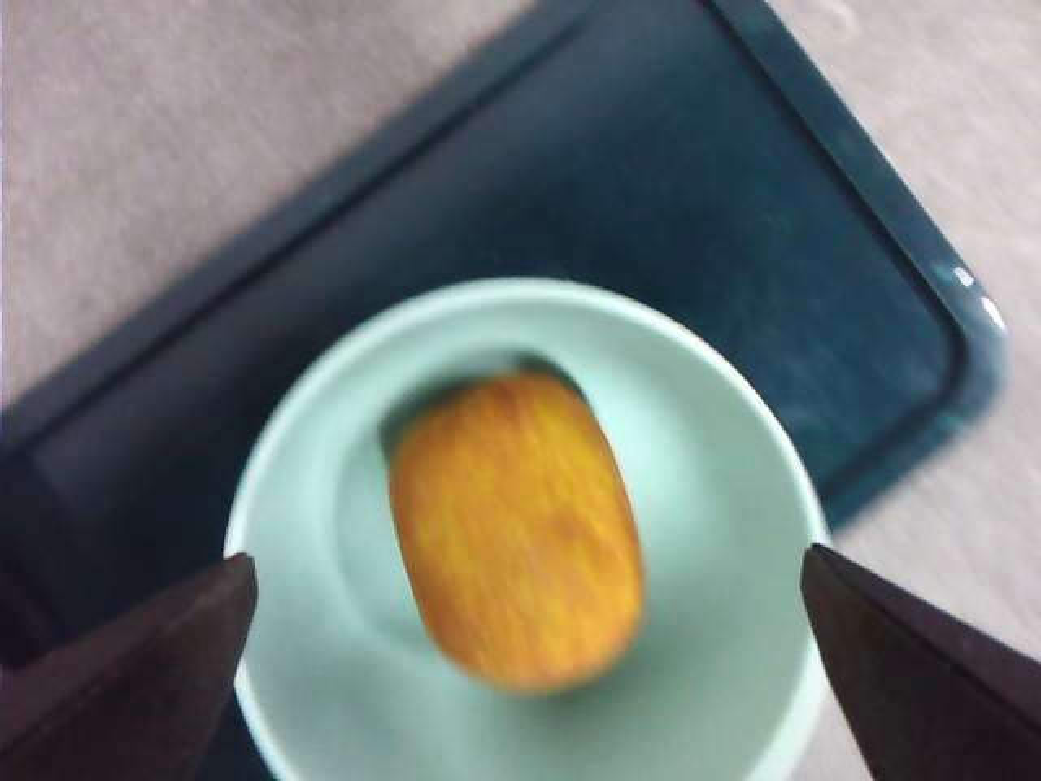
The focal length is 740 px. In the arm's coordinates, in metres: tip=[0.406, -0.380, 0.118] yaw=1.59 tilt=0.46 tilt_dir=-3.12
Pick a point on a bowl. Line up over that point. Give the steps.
Bowl: pixel (348, 692)
Spot straight below the gripper: (537, 545)
Error right in the image ≈ -0.045 m
Error up in the image ≈ -0.036 m
Image right, in the arm's axes = (cos(yaw), sin(yaw)) = (cos(1.59), sin(1.59)) = (-0.019, 1.000)
Image up, in the arm's axes = (-sin(yaw), cos(yaw)) = (-1.000, -0.019)
Move = error right · image right + error up · image up = -0.045 · (-0.019, 1.000) + (-0.036) · (-1.000, -0.019) = (0.037, -0.044) m
Target = tip + move = (0.406, -0.380) + (0.037, -0.044) = (0.443, -0.424) m
Length of the move = √(0.037² + (-0.044)²) = 0.057 m
Lined up already (within 0.02 m)? 0.057 ≥ 0.02, so no
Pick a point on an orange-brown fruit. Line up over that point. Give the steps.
Orange-brown fruit: pixel (518, 544)
Spot straight below the gripper: (537, 545)
Error right in the image ≈ -0.004 m
Error up in the image ≈ 0.000 m
Image right, in the arm's axes = (cos(yaw), sin(yaw)) = (cos(1.59), sin(1.59)) = (-0.019, 1.000)
Image up, in the arm's axes = (-sin(yaw), cos(yaw)) = (-1.000, -0.019)
Move = error right · image right + error up · image up = -0.004 · (-0.019, 1.000) + 0.000 · (-1.000, -0.019) = (0.000, -0.004) m
Target = tip + move = (0.406, -0.380) + (0.000, -0.004) = (0.406, -0.384) m
Length of the move = √(0.000² + (-0.004)²) = 0.004 m
Lined up already (within 0.02 m)? 0.004 < 0.02, so yes
